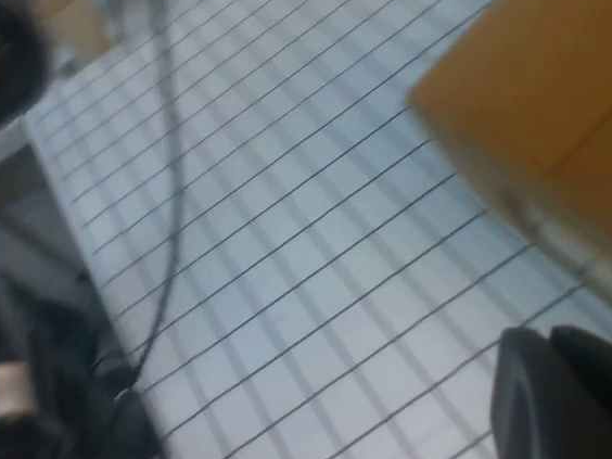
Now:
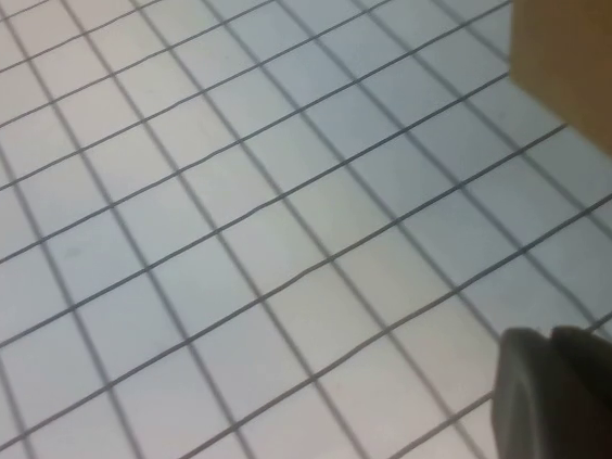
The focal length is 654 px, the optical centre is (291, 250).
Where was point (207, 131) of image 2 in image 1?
[362, 224]
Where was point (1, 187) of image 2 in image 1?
[239, 277]
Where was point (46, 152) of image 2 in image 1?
[262, 250]
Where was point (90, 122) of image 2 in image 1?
[287, 226]
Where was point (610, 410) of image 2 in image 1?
on the gripper
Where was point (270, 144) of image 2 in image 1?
[405, 230]
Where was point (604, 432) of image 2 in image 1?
on the gripper
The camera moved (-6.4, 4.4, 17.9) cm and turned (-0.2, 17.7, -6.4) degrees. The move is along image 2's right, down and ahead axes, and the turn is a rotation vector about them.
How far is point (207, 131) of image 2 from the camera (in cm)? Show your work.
In image 1: (362, 224)
Lens distortion: small
Corrected for the turn = (362, 224) rotated by (0.2, -17.7, 6.4) degrees = (161, 218)
Parallax in y = 218 - 131 = 87 px
Pixels from centre = 218 - 250 = -32 px
Depth = (focal length × move down - pixels from centre × move ahead) / parallax = (654 × 4.4 - (-32) × 17.9) / 87 = (2877.6 - (-572.8)) / 87 = 3450.4 / 87 = 39.7 cm
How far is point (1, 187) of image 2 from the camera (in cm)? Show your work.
In image 1: (239, 277)
Lens distortion: small
Corrected for the turn = (239, 277) rotated by (0.2, -17.7, 6.4) degrees = (21, 258)
Parallax in y = 258 - 187 = 71 px
Pixels from centre = 258 - 250 = 8 px
Depth = (focal length × move down - pixels from centre × move ahead) / parallax = (654 × 4.4 - 8 × 17.9) / 71 = (2877.6 - 143.2) / 71 = 2734.4 / 71 = 38.5 cm
